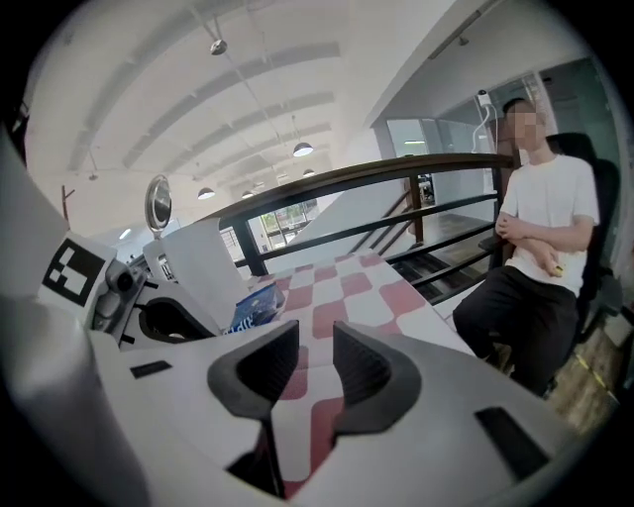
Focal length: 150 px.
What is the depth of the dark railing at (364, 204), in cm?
57.3
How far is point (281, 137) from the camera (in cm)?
419.7
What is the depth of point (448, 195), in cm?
284.7
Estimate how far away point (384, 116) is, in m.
2.36
